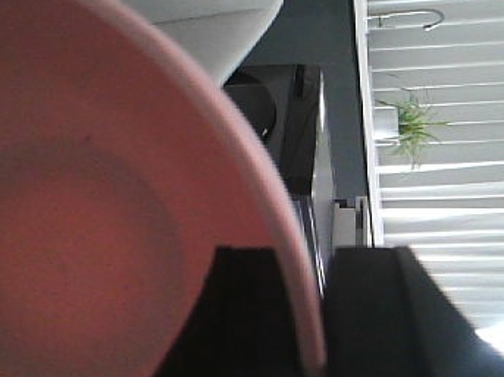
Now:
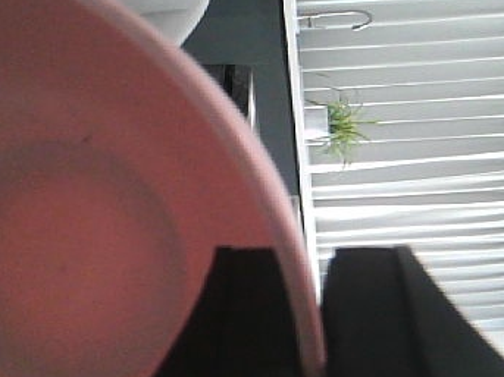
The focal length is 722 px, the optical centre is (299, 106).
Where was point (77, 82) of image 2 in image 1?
moved
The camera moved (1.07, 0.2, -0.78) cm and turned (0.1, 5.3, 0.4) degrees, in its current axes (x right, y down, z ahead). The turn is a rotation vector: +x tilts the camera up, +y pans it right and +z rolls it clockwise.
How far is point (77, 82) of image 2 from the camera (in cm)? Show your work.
Same point in image 1: it moved, so can't triangulate
Estimated depth ≈ 15.1 cm
